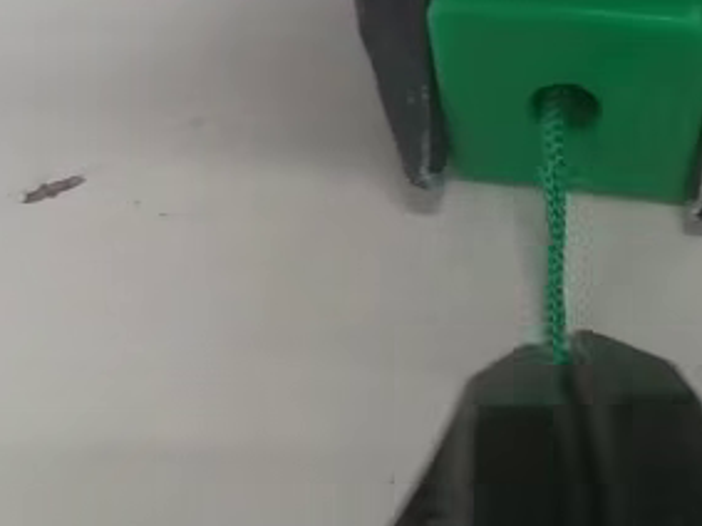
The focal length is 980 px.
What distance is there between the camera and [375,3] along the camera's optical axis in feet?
0.360

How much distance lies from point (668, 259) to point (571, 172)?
16 mm

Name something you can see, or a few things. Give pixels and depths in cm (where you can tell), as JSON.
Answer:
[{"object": "green lace", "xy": [554, 224]}, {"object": "green block", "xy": [574, 1], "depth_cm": 9.7}]

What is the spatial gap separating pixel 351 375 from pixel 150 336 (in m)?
0.027

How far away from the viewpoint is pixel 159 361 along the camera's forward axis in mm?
120

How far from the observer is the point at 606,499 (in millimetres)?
65

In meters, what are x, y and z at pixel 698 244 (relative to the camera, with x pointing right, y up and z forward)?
(0.040, 0.002, 0.109)

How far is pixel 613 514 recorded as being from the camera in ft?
0.210

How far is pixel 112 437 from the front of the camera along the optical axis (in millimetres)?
116

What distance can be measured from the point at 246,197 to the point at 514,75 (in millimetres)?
40

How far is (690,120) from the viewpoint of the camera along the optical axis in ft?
0.347

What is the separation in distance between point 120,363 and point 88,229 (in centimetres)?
2.1

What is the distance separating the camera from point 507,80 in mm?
106

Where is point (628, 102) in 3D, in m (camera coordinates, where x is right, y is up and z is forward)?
(0.031, 0.018, 0.106)

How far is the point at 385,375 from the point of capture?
10.9 centimetres
